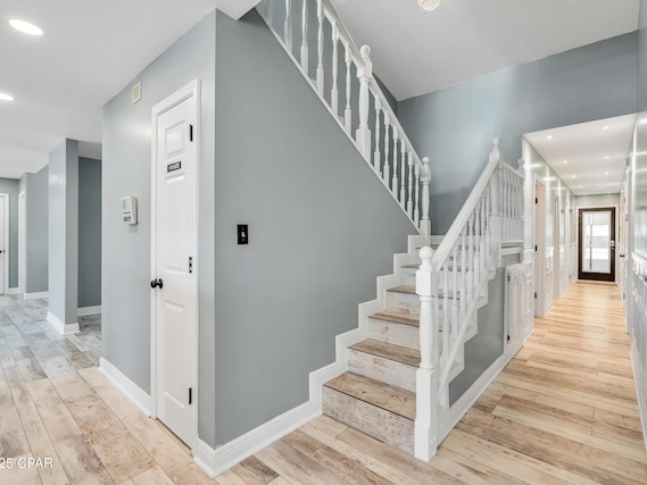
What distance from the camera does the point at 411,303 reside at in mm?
2751

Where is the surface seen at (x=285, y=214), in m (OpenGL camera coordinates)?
(-0.23, 0.18, -2.10)

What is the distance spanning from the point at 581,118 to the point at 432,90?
1.82 meters

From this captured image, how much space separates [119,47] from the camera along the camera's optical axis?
216cm

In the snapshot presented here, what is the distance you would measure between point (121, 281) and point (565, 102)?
4.84 meters

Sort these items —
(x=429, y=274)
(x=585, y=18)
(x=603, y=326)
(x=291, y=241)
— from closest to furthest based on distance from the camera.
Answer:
(x=429, y=274), (x=291, y=241), (x=585, y=18), (x=603, y=326)

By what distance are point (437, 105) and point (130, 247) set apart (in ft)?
13.5

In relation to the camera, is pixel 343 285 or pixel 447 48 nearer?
pixel 343 285

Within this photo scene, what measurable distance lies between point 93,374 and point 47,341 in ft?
5.09

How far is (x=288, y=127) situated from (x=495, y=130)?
10.4 feet

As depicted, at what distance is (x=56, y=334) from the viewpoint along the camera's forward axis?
436 cm

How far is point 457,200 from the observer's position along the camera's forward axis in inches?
170

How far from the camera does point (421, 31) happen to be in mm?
3565

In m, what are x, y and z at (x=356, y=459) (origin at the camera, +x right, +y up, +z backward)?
(0.19, -1.21, -1.83)

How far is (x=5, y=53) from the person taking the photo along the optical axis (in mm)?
2258

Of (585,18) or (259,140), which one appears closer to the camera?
(259,140)

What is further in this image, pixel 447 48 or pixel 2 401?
pixel 447 48

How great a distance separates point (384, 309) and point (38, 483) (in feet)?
7.85

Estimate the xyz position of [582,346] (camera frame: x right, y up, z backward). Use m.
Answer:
(3.00, -1.21, -3.71)

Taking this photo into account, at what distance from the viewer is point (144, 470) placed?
180 cm

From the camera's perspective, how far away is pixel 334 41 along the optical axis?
260 centimetres

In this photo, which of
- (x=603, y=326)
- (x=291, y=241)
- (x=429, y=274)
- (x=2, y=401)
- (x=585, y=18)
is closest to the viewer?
(x=429, y=274)

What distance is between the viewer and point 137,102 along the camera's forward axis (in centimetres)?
255
